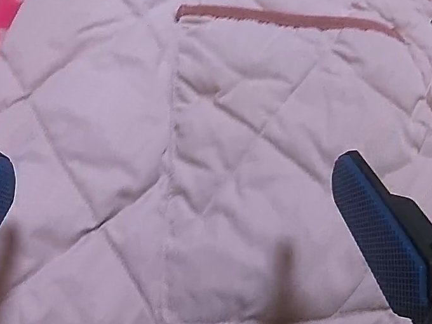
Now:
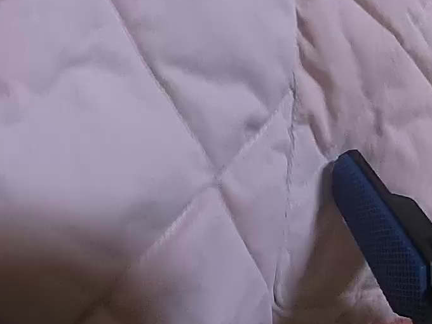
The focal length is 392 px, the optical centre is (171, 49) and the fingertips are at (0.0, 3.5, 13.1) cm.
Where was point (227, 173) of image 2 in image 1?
[109, 223]
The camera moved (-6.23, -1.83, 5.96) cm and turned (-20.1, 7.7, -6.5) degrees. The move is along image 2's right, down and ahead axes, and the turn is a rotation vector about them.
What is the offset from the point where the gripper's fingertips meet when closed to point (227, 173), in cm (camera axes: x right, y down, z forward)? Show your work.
Match in image 1: (109, 223)
Lens distortion: large, but it has little effect on this depth
With the camera's turn undone = (109, 223) rotated by (20.1, -7.7, 6.5) degrees = (50, 68)
Shift in x = 50 - 227 = -177 px
Pixels from centre = 50 - 171 = -121 px
Depth = (focal length * move right - pixels from centre * move ahead) / shift = (392 * (-6.23) - (-121) * 5.96) / (-177) = (-2442.16 - (-721.16)) / (-177) = -1721 / (-177) = 9.7 cm
Right of the camera: about 1.5 cm
Down from the camera: about 3.2 cm
From the fingertips = (right, down, depth) - fingertips = (1.5, 3.2, 9.7) - (0.0, 3.5, 13.1) = (1.5, -0.3, -3.4) cm
Between the fingers? maybe
